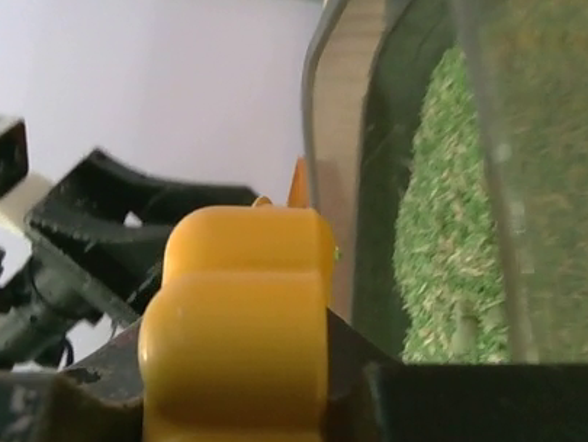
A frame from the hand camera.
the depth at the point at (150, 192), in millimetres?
380
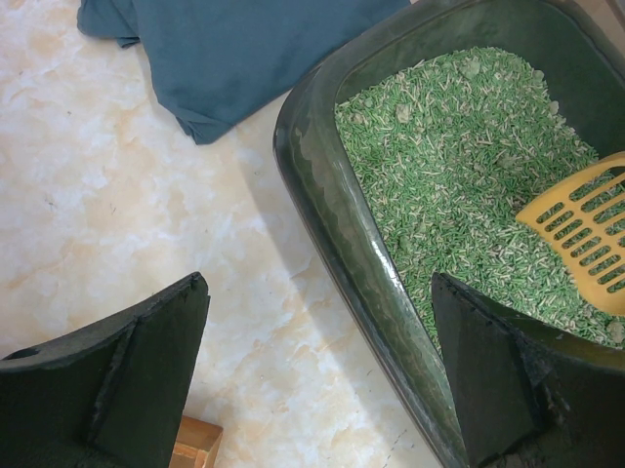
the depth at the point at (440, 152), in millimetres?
317
